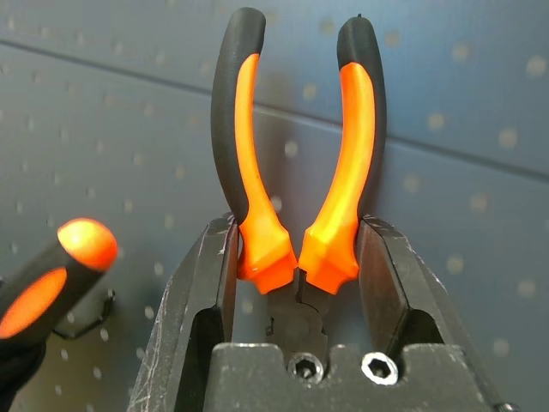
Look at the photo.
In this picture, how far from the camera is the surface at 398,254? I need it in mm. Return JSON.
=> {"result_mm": 108}
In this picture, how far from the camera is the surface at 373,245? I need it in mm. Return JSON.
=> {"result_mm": 118}
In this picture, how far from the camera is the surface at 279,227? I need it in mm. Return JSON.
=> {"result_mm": 127}
